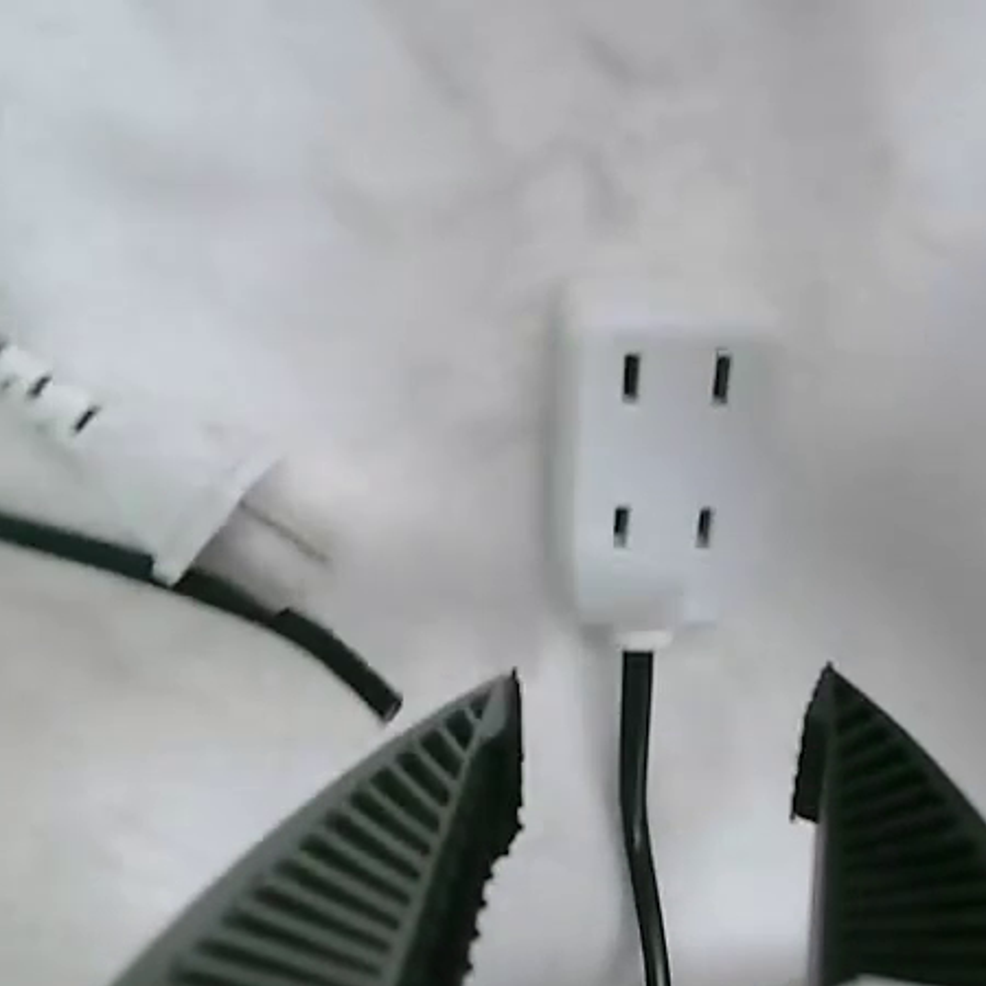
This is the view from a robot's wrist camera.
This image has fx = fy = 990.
Width of the boxy smooth white outlet socket greater than 2 inches? Format: JSON
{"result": false}
Estimate depth: the boxy smooth white outlet socket. Answer in inches. Format: JSON
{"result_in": 6.3}
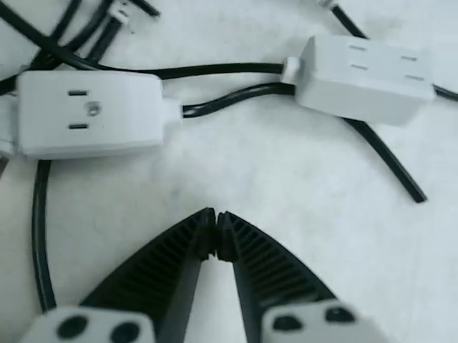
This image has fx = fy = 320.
Estimate depth: the boxy smooth white outlet socket at pixel column 353, row 78. Answer in inches. Format: JSON
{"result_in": 5.9}
